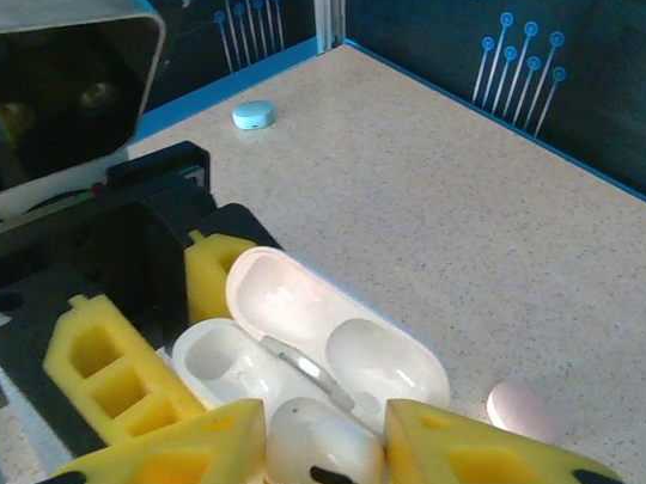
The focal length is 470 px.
(1) Seen from the camera, which is farther off, point (623, 25) or point (285, 12)?
Solution: Comparing how far point (623, 25) and point (285, 12) are from the camera, the farther is point (285, 12).
(2) Looking at this photo, is point (537, 19) or point (34, 331) farther from where the picture was taken?
Solution: Between point (537, 19) and point (34, 331), the one lying at greater depth is point (537, 19).
(3) Work out how far point (480, 17) is from the camera's viewpoint.
Solution: Seen from the camera, point (480, 17) lies at a depth of 644 mm.
